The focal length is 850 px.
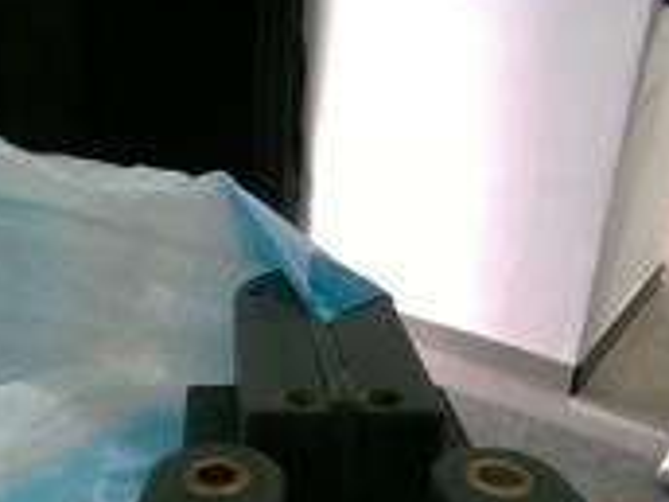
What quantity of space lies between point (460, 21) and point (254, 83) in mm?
485

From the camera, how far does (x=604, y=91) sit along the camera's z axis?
5.512 feet

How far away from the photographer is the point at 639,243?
6.867ft

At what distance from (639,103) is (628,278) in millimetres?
517

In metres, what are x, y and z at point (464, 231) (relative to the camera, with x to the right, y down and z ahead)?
(0.274, -0.040, 1.882)

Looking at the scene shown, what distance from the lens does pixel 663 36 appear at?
1.71 meters

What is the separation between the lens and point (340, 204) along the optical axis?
2005mm

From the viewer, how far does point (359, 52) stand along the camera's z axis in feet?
6.16

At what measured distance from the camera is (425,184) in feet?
6.21

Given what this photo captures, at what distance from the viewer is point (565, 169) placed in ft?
5.74

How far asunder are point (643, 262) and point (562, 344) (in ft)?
1.54

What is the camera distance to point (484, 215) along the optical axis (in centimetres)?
185.1

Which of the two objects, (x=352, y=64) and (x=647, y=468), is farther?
(x=352, y=64)

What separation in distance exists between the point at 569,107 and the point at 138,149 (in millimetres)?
842

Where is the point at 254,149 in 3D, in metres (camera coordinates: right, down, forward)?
(-0.151, -0.186, 1.570)

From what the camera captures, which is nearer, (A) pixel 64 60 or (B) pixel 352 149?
(A) pixel 64 60

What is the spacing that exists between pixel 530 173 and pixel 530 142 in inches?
2.49

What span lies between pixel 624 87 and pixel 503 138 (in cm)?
24.2

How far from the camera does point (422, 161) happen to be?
1.88 meters

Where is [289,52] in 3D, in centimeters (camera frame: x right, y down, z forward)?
(-9.4, -39.1, 169.4)

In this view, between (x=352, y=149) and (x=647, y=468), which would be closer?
(x=647, y=468)
